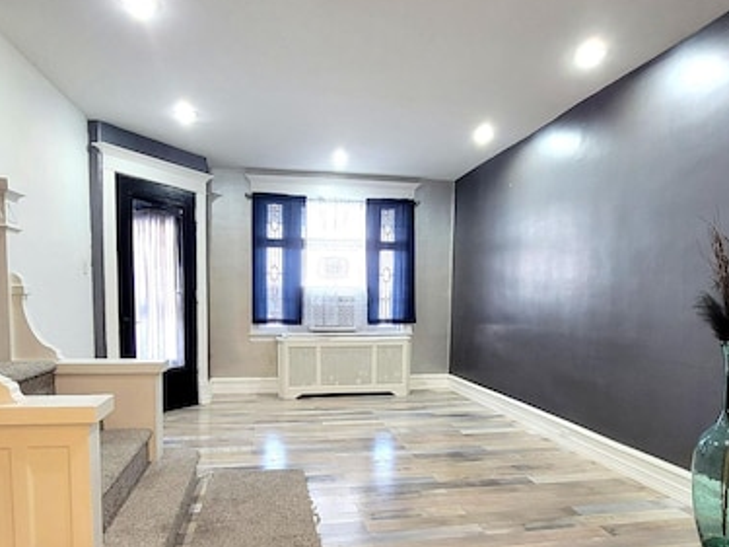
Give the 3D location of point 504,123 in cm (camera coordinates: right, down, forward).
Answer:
(116, -120, 409)

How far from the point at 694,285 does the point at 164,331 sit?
14.2 feet

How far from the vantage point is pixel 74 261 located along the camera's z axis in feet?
11.8

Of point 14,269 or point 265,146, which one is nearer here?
point 14,269

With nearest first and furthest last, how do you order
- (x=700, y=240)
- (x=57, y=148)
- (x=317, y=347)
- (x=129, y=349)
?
(x=700, y=240)
(x=57, y=148)
(x=129, y=349)
(x=317, y=347)

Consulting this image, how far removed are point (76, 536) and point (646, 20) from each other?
3.41 metres

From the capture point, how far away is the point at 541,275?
159 inches

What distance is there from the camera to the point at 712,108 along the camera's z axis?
8.41ft

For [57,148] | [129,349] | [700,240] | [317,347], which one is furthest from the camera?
[317,347]

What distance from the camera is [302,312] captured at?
5576mm

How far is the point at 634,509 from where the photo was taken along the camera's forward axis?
2.42m

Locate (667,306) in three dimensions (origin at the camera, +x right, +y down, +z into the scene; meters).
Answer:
(1.74, 0.21, 2.72)

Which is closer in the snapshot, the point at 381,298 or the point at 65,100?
the point at 65,100

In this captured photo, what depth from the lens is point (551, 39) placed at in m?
2.77

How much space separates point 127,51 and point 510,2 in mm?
2122

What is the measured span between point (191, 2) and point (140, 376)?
190 centimetres

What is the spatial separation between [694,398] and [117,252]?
4354 mm

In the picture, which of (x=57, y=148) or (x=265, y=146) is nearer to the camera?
(x=57, y=148)

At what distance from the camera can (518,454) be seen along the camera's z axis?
334 cm

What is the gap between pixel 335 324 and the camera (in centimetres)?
554

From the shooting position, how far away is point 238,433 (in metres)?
3.86

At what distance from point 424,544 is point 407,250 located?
4.06 meters

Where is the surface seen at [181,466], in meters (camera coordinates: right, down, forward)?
(-0.98, 1.05, 2.47)
